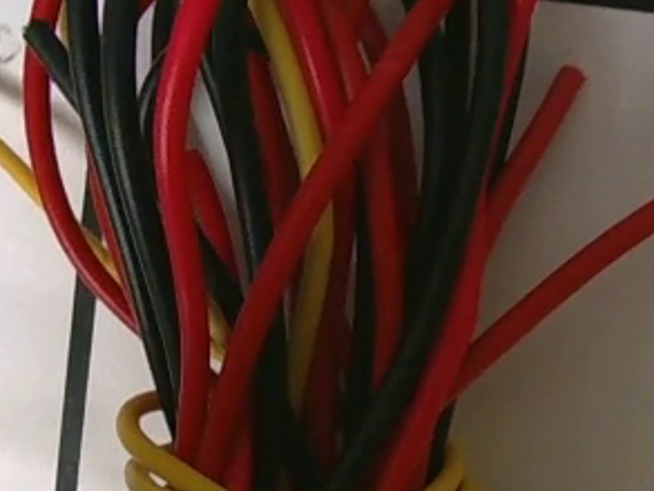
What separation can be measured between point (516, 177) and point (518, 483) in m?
0.04

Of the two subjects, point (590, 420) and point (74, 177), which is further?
point (74, 177)

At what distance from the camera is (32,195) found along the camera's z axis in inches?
5.29

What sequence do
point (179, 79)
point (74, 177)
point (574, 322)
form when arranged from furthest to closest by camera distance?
point (74, 177) → point (574, 322) → point (179, 79)

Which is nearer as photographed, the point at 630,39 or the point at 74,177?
the point at 630,39

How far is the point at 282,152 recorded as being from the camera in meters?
0.10

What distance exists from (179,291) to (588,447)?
55mm

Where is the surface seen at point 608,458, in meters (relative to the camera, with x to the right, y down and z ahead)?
(0.036, 0.027, 0.109)

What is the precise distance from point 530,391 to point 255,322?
0.04 m

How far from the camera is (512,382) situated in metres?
0.11

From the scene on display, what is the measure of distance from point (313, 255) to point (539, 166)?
31 millimetres

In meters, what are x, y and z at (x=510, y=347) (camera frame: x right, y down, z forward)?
(0.022, 0.012, 0.103)

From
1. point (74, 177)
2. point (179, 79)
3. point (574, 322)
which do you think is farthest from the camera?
point (74, 177)

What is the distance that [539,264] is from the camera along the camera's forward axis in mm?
110

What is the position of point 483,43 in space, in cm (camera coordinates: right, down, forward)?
(1.7, -2.1, 9.5)

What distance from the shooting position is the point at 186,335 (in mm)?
95

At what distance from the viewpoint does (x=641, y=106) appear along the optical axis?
0.344 ft

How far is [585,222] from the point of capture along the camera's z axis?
0.11 metres

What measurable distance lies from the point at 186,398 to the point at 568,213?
0.05m

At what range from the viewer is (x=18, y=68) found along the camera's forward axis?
13.4 centimetres

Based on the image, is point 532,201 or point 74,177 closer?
point 532,201

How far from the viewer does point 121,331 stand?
132mm

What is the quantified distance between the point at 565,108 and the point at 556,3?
0.041 ft
